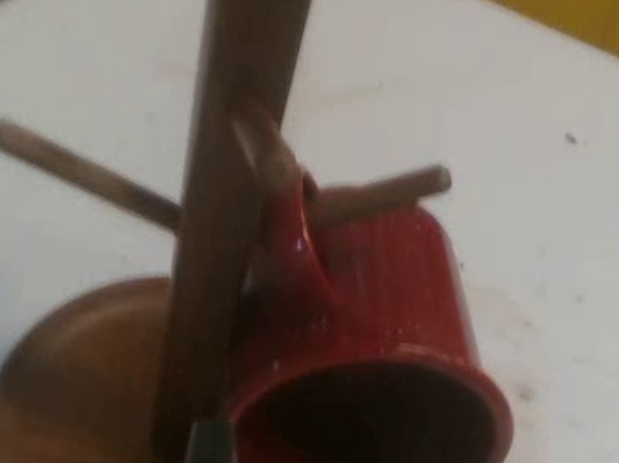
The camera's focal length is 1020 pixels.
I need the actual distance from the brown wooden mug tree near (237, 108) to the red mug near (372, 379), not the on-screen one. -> 18.1 cm
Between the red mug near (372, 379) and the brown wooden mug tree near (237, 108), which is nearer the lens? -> the brown wooden mug tree
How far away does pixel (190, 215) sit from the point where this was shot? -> 31.5 cm
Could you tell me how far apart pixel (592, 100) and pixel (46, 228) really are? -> 35.5 cm
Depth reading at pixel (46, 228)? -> 50.5 cm
